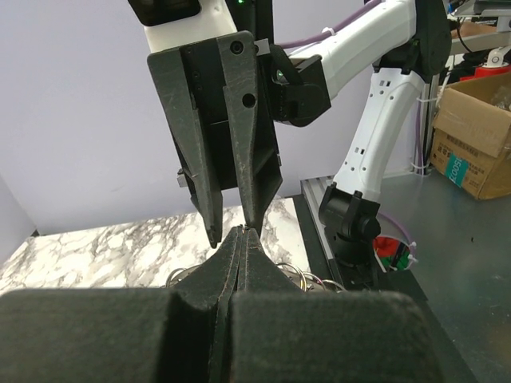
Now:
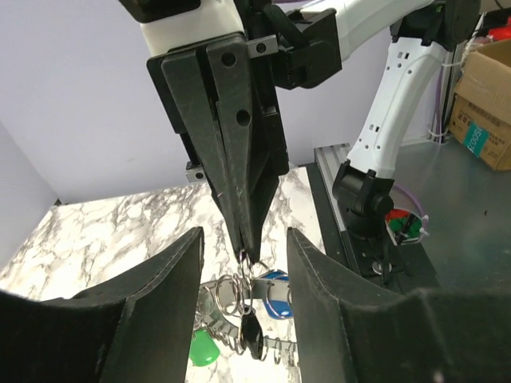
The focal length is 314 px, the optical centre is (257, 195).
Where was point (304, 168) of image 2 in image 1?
[291, 199]
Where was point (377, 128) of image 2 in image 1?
[362, 151]
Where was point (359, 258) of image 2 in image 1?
[348, 286]
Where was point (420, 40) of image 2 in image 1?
[400, 69]
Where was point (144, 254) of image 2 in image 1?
[123, 284]
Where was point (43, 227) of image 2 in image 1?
[16, 258]
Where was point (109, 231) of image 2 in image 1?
[87, 262]
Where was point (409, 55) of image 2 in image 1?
[391, 83]
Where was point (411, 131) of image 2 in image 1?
[394, 163]
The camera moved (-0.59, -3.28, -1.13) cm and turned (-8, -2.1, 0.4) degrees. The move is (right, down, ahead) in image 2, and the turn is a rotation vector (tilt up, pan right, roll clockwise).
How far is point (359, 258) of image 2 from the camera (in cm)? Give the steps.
In image 1: (348, 286)
Lens distortion: small
Without the rotation = (348, 286) rotated by (8, 2.1, -0.4) degrees = (358, 240)
Parallax in y = 240 - 258 = -18 px
Pixels from centre = 240 - 195 = 45 px
Depth = (focal length × move down - pixels from centre × move ahead) / parallax = (314 × (-3.28) - 45 × (-1.13)) / (-18) = (-1029.92 - (-50.85)) / (-18) = -979.07 / (-18) = 54.4 cm
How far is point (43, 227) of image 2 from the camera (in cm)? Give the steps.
In image 1: (16, 258)
Lens distortion: small
Without the rotation = (16, 258) rotated by (8, 2.1, -0.4) degrees = (38, 214)
Parallax in y = 214 - 227 = -13 px
Pixels from centre = 214 - 195 = 19 px
Depth = (focal length × move down - pixels from centre × move ahead) / parallax = (314 × (-3.28) - 19 × (-1.13)) / (-13) = (-1029.92 - (-21.47)) / (-13) = -1008.45 / (-13) = 77.6 cm
